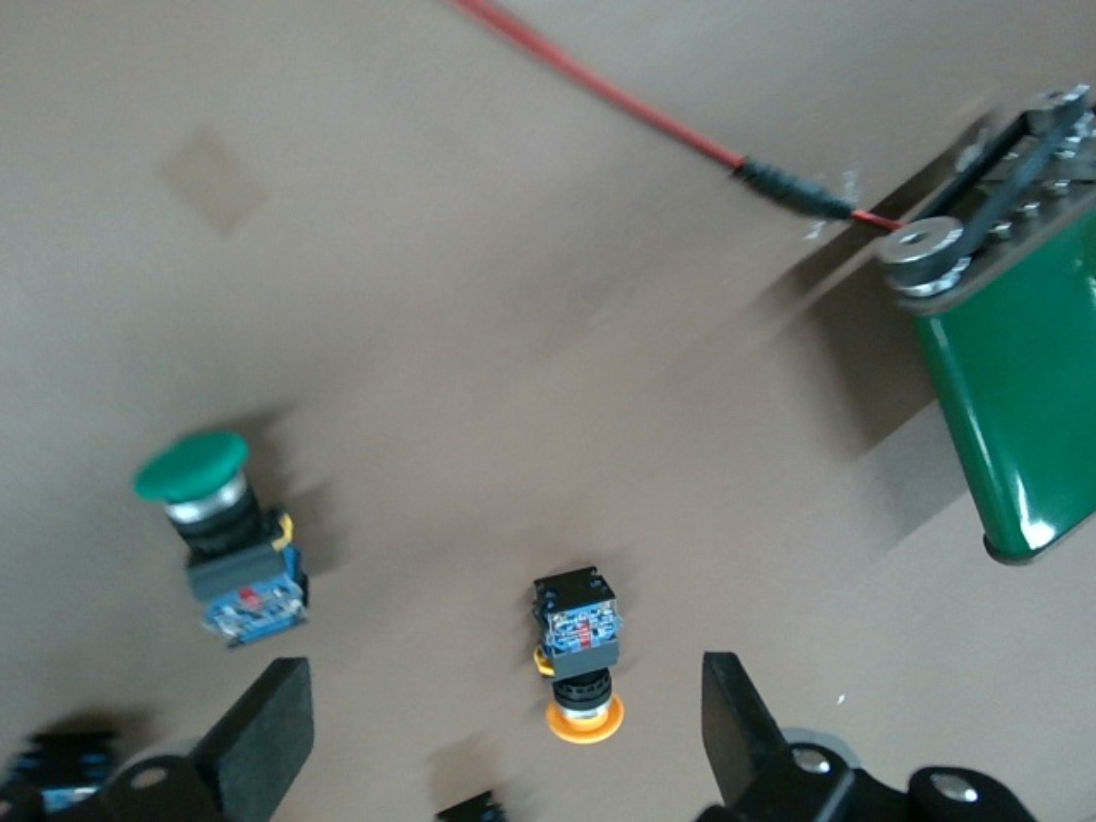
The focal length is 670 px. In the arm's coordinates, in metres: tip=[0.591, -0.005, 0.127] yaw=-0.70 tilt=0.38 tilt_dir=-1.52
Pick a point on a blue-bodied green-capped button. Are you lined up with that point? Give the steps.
Blue-bodied green-capped button: pixel (199, 463)
Spot straight below the gripper: (445, 458)
Error right in the image ~ -0.090 m
Error up in the image ~ 0.020 m
Image right, in the arm's axes = (cos(yaw), sin(yaw)) = (cos(-0.70), sin(-0.70)) = (0.765, -0.644)
Image up, in the arm's axes = (-sin(yaw), cos(yaw)) = (0.644, 0.765)
Move = error right * image right + error up * image up = -0.090 * (0.765, -0.644) + 0.020 * (0.644, 0.765) = (-0.056, 0.073) m
Goal = tip + move = (0.591, -0.005) + (-0.056, 0.073) = (0.535, 0.068) m
Length of the move = sqrt((-0.056)**2 + 0.073**2) = 0.092 m
Lined up (within 0.02 m)? 0.092 >= 0.02, so no
